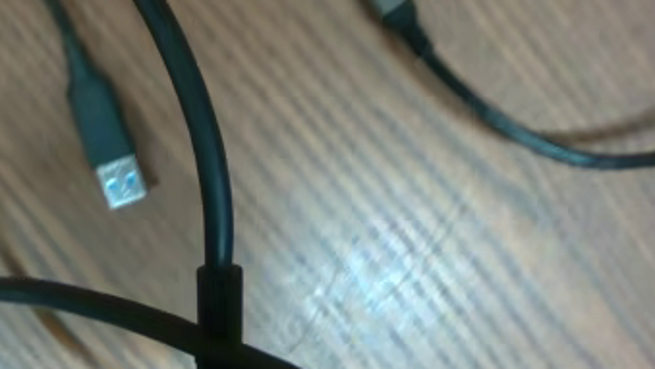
| deeper object, point <540, 87> vs point <82, 6> | point <540, 87> |
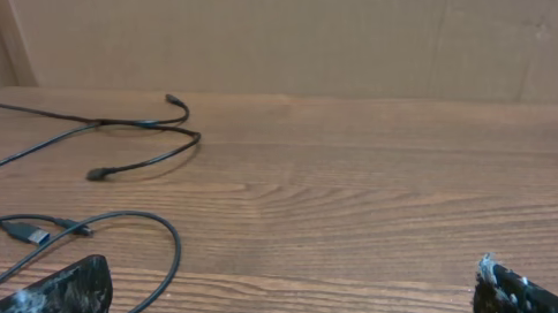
| deeper object, point <123, 288> vs point <309, 135> | point <309, 135> |
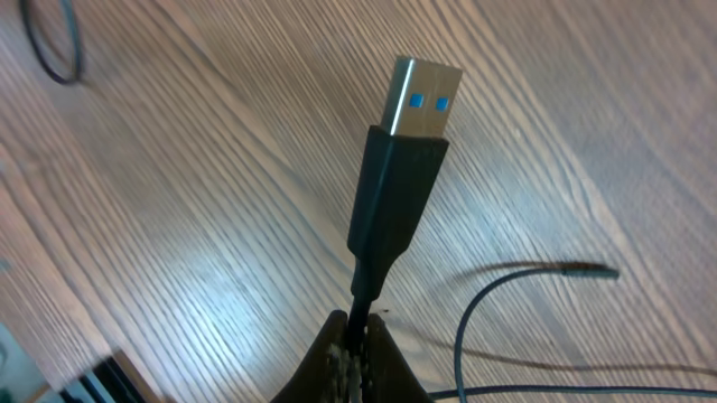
| deeper object, point <454, 54> vs point <133, 383> | point <133, 383> |
